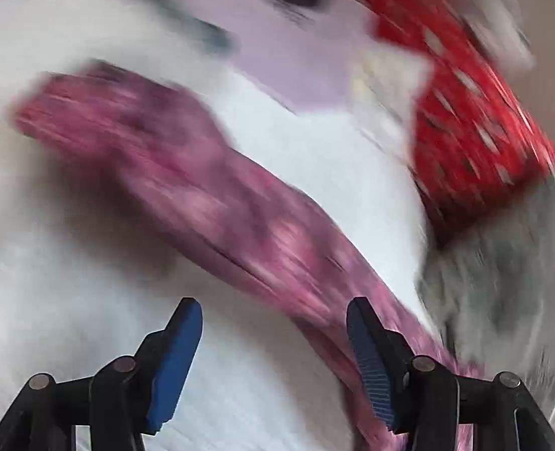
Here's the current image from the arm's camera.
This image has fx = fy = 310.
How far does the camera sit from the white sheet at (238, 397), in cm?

Around 15.5 centimeters.

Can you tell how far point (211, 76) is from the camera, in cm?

It's roughly 19.8 centimeters from the lens.

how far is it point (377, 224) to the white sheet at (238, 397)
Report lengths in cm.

Roughly 21.2 centimeters in a straight line.

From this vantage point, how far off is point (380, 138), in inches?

About 13.7 inches.

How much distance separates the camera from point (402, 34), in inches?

Around 14.1 inches.

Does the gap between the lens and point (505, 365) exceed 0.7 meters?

No.

